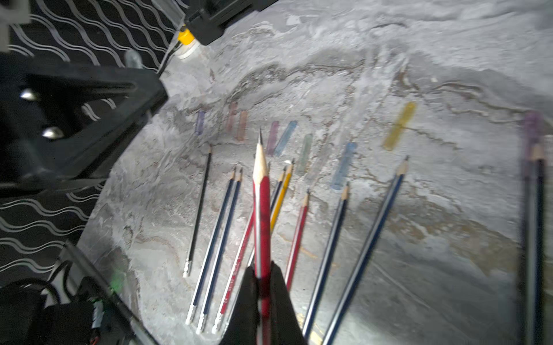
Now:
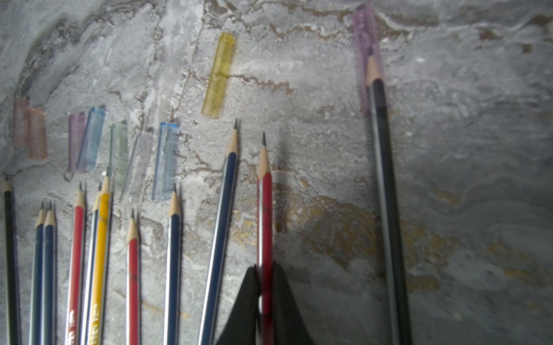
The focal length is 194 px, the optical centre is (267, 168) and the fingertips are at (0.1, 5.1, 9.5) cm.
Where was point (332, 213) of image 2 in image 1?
[479, 233]
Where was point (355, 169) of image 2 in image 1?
[506, 211]
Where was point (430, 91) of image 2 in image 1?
out of view
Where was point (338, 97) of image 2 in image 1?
[499, 162]
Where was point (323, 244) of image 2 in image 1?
[468, 252]
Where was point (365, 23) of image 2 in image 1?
[534, 122]
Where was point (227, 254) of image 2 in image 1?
[381, 237]
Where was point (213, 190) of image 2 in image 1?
[376, 193]
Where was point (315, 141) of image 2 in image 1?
[473, 184]
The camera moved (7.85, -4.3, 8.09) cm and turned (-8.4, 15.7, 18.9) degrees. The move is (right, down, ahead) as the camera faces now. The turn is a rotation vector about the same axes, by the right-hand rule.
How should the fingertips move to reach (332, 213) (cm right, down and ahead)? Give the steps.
In image 1: (479, 233)
Lens distortion: small
With the camera's turn undone = (479, 233) rotated by (8.4, -15.7, -18.9) degrees = (389, 145)
Shift in y = 145 - 213 = -68 px
Pixels from centre = 145 - 168 = -23 px
Depth = (focal length * move down - pixels from centre * move ahead) / shift = (194 * (-4.3) - (-23) * 8.09) / (-68) = (-834.2 - (-186.07)) / (-68) = -648.13 / (-68) = 9.5 cm
Right of the camera ~ 3.2 cm
Down from the camera ~ 2.0 cm
Offset = (right, down, depth) - fingertips = (3.2, 2.0, 9.5) - (0.1, 5.1, 9.5) = (3.1, -3.1, 0.0) cm
Would the fingertips close on that exact spot? no
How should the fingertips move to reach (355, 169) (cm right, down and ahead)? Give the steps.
In image 1: (506, 211)
Lens distortion: small
With the camera's turn undone = (506, 211) rotated by (8.4, -15.7, -18.9) degrees = (402, 122)
Shift in x = 402 - 355 = 47 px
Pixels from centre = 402 - 267 = 135 px
Depth = (focal length * move right - pixels from centre * move ahead) / shift = (194 * 7.85 - 135 * 8.09) / 47 = (1522.9 - 1092.15) / 47 = 430.75 / 47 = 9.2 cm
Right of the camera = (x - centre x) * depth / focal length = (355 - 267) * 9.2 / 194 = 4.2 cm
Down from the camera = (y - centre y) * depth / focal length = (169 - 168) * 9.2 / 194 = 0.0 cm
Offset = (right, down, depth) - fingertips = (4.2, 0.0, 9.2) - (0.1, 5.1, 9.5) = (4.1, -5.1, -0.3) cm
Would the fingertips close on that exact spot? no
